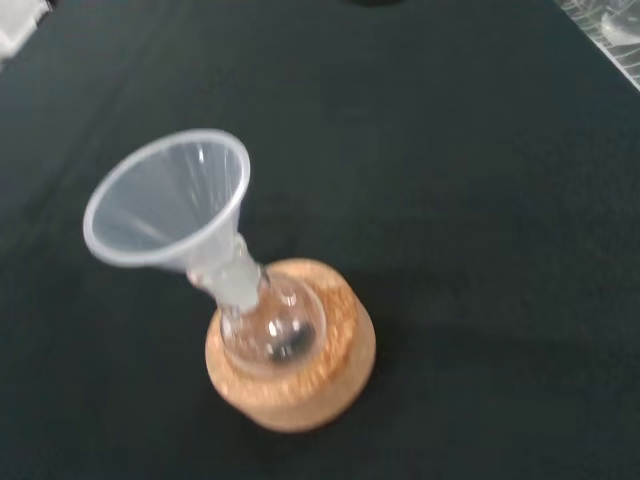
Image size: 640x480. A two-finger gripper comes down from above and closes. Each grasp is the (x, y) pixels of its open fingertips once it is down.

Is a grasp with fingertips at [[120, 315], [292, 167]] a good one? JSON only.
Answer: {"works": true}

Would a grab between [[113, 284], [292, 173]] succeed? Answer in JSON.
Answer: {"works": true}

